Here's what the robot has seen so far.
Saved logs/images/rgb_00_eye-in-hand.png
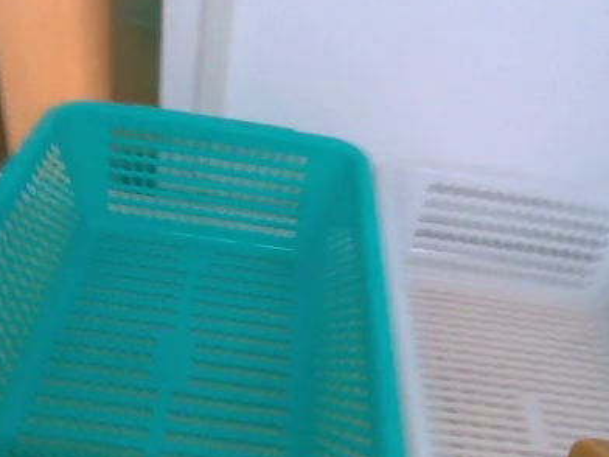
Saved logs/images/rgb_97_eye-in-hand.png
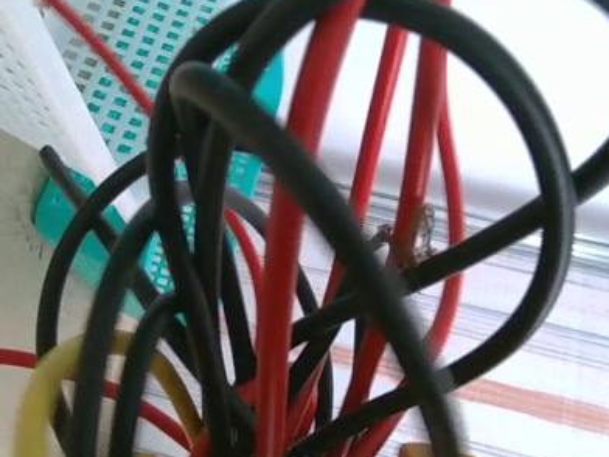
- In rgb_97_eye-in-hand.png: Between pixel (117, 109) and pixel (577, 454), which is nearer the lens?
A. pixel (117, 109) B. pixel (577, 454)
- A
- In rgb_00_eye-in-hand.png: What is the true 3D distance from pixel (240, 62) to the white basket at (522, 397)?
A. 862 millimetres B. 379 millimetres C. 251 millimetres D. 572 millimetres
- B
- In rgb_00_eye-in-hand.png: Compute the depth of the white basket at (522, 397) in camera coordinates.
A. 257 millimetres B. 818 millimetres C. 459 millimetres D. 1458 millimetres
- C
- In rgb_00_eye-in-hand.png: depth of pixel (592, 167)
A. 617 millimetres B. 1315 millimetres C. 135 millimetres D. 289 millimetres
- A
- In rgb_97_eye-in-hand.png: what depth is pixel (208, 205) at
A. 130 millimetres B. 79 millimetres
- B
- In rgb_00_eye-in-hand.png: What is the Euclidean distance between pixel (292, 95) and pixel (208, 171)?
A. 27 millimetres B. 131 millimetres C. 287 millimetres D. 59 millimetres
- B
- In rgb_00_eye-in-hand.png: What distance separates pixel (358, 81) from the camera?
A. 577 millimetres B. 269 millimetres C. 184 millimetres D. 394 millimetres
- A
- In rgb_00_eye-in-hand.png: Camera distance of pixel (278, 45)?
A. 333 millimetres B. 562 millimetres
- B
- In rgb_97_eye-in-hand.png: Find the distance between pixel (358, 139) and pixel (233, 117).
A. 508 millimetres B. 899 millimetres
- B
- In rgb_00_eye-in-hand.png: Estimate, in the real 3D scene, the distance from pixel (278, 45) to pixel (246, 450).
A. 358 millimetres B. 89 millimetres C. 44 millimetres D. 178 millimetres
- A
